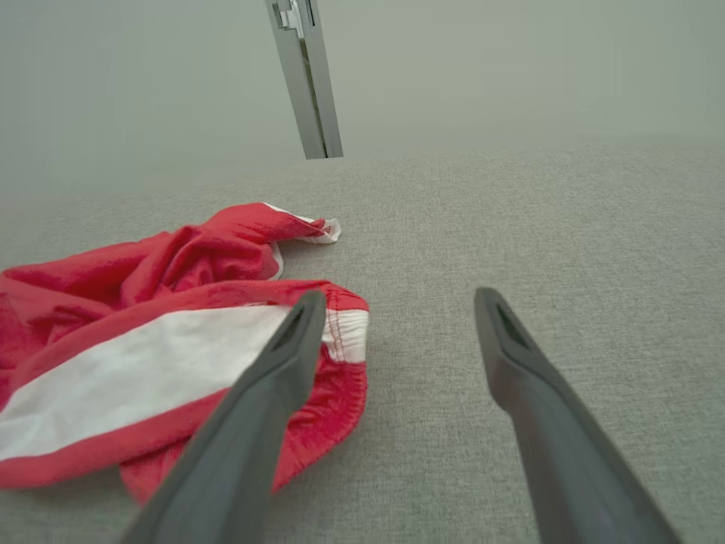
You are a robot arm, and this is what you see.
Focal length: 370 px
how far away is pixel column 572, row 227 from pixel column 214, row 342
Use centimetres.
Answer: ~24 cm
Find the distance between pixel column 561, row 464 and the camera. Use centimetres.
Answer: ~6 cm
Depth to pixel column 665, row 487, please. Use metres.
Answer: ~0.14 m
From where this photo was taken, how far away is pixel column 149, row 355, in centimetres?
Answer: ~15 cm
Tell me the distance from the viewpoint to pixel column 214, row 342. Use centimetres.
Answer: ~15 cm
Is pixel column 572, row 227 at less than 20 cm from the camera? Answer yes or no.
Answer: no
